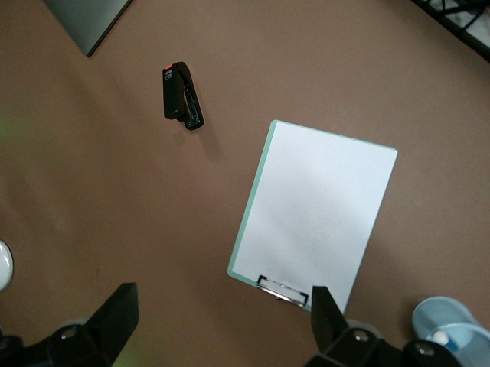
**How far must the jaws travel forward to reach the level of the white clipboard located at (x=320, y=183)?
[a] 14.0 inches [b] 26.0 inches [c] 48.3 inches**
a

**Does the white clipboard located at (x=320, y=183) lie on the left-hand or right-hand side of the gripper?
[a] right [b] left**
a

**In the wrist camera image, does the gripper need to move up or down to point straight at the white clipboard located at (x=320, y=183)?
[a] down [b] up**
b

